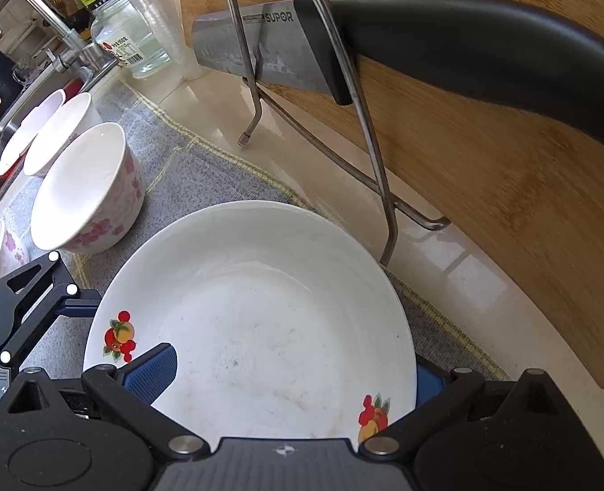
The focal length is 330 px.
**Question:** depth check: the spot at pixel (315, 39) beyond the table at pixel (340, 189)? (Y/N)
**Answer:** N.

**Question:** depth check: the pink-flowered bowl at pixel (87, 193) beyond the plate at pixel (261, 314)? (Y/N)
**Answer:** Y.

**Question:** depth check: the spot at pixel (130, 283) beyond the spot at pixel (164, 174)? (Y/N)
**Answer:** N.

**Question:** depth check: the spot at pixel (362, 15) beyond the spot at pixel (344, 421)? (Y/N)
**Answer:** N.

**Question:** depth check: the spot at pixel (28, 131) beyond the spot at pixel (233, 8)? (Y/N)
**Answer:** Y.

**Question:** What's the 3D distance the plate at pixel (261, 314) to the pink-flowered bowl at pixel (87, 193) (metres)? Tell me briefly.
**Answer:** About 0.198 m apart.

